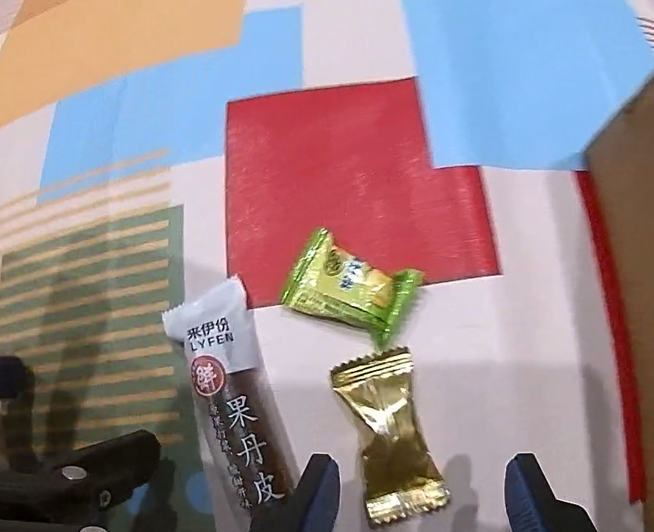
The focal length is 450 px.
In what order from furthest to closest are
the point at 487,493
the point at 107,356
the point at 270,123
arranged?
the point at 270,123 > the point at 107,356 > the point at 487,493

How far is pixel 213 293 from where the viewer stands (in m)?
0.17

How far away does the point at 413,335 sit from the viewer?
0.16m

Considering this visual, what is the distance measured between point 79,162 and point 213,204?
8.1cm

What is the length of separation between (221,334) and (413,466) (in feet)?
0.27

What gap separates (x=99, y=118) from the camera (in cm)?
20.1

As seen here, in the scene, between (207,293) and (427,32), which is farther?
(427,32)

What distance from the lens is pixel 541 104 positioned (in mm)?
187

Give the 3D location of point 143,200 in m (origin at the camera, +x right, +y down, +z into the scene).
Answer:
(-0.081, -0.030, 0.185)

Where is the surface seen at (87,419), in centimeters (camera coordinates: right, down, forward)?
(-10.2, 5.7, 16.3)

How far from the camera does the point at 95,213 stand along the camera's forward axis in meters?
0.19

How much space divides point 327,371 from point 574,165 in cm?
13.9

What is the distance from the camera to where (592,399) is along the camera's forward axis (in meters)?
0.15

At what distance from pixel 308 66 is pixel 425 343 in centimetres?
13.5

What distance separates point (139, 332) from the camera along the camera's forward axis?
170 mm

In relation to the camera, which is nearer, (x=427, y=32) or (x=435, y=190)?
(x=435, y=190)

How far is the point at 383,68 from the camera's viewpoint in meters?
0.20

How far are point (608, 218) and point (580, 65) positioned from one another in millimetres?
95

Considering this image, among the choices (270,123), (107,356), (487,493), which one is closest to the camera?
(487,493)

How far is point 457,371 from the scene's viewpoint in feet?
0.52

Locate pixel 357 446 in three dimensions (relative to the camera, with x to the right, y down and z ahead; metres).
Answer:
(0.010, 0.064, 0.152)

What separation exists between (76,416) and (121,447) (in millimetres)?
60
